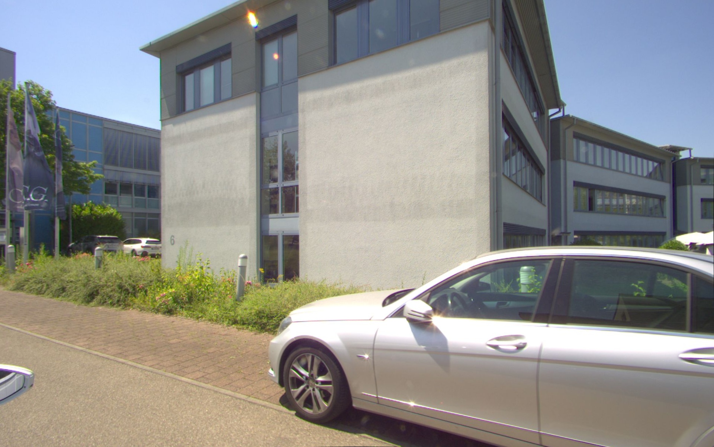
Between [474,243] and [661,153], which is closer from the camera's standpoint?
[474,243]

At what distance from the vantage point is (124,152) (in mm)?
34034

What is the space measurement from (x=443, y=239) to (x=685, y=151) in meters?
41.4

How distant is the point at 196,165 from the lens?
14.2 metres

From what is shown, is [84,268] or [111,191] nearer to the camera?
[84,268]

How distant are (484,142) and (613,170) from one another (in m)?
25.8

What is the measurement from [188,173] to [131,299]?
25.5 ft

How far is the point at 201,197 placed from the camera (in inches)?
553

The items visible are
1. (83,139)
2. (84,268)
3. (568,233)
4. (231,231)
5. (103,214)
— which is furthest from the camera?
(83,139)

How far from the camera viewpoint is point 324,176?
10.9 metres

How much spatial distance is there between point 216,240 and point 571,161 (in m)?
22.5

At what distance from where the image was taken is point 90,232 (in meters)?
28.2

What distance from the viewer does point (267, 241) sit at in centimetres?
1288

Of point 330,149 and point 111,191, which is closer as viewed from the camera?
point 330,149

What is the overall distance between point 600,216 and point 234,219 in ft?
83.9

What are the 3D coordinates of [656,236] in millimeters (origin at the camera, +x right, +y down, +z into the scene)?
(26960, 551, 32853)

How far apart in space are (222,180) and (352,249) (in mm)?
6148

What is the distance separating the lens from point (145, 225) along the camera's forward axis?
3551 centimetres

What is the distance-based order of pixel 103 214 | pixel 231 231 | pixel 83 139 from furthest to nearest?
1. pixel 83 139
2. pixel 103 214
3. pixel 231 231

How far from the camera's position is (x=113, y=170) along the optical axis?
33.3m

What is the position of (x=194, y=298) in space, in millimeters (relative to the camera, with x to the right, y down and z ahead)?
(-3224, 1298, 7228)

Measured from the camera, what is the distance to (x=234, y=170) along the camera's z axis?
13060 millimetres

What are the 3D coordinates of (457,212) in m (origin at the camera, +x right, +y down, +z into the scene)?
(2.40, -0.42, 8.78)
